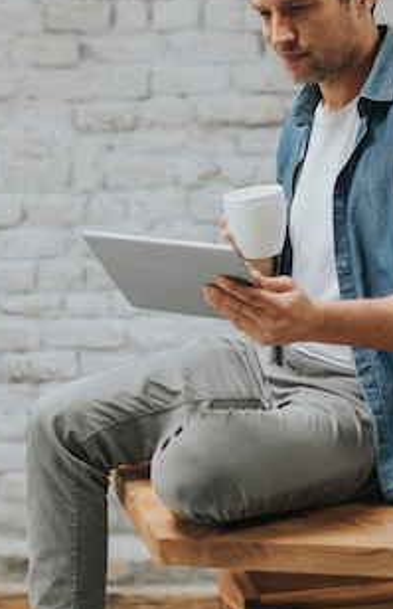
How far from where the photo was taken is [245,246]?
2.32 m

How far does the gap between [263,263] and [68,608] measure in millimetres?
658

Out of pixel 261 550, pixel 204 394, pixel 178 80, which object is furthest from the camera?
pixel 178 80

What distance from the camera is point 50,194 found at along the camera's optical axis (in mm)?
4392

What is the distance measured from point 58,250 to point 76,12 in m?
0.66

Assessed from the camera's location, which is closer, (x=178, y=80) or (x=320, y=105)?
(x=320, y=105)

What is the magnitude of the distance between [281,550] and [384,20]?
243 cm

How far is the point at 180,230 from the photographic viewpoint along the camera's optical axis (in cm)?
441

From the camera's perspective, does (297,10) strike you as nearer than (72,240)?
Yes

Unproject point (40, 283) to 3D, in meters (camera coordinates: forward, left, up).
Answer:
(4.42, 0.44, 0.06)

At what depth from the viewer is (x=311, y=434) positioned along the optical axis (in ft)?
7.99

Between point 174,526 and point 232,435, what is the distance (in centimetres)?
16

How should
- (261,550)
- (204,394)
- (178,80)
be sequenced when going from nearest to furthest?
1. (261,550)
2. (204,394)
3. (178,80)

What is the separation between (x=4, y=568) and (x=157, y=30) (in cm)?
158

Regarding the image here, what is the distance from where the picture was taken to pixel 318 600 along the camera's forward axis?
2810mm

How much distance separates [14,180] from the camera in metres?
4.39

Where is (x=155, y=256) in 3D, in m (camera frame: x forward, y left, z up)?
(2.28, 0.06, 0.07)

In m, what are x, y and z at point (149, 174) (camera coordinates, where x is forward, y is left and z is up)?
(4.39, 0.13, 0.36)

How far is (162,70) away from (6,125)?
18.3 inches

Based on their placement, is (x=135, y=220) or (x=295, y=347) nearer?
(x=295, y=347)

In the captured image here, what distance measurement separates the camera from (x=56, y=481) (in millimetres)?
2615

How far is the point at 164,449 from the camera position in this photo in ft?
7.90

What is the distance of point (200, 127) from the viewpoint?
4.39 metres
